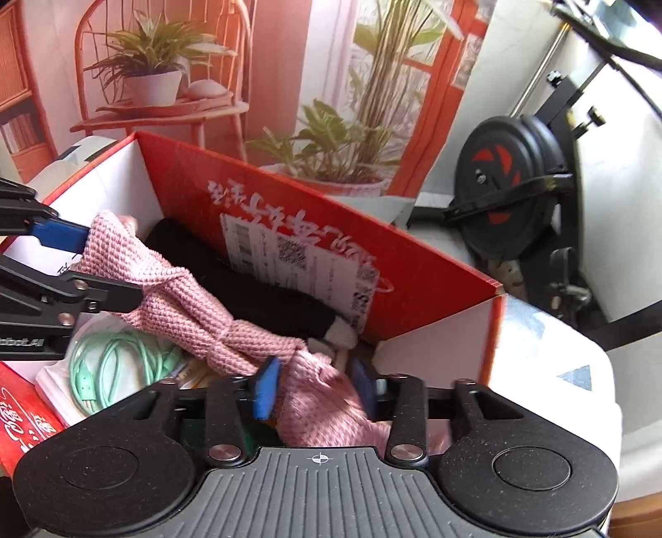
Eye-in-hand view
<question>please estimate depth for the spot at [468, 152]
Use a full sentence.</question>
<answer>The spot at [468, 152] is at a depth of 0.915 metres.</answer>
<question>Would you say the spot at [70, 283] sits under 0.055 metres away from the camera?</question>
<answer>no</answer>
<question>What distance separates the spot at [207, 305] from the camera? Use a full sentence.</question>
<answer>The spot at [207, 305] appears at a camera distance of 0.195 metres.</answer>
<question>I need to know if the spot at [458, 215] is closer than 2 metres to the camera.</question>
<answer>yes</answer>
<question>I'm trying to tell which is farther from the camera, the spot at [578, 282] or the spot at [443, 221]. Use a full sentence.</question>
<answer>Between the spot at [578, 282] and the spot at [443, 221], the one lying at greater depth is the spot at [443, 221].</answer>
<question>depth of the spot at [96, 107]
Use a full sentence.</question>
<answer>The picture puts the spot at [96, 107] at a depth of 0.495 metres.</answer>
